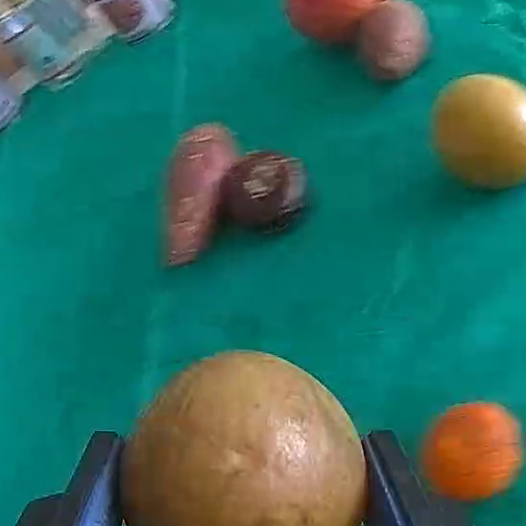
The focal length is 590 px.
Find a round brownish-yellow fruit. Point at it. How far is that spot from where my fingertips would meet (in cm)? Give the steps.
Where the fingertips would meet: at (244, 455), depth ≈ 12.9 cm
Round brownish-yellow fruit: at (243, 467), depth ≈ 9.4 cm
Ahead = object depth − fingertip depth = 9.4 − 12.9 = -3.5 cm
Right of the fingertips ≈ 0.0 cm
Down from the fingertips ≈ -0.8 cm
Distance = √(ahead² + right² + down²) = √((-3.5)² + 0.0² + (-0.8)²) = 3.6 cm
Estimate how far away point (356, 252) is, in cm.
26.1
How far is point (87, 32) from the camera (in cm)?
58.1
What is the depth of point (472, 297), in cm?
21.7
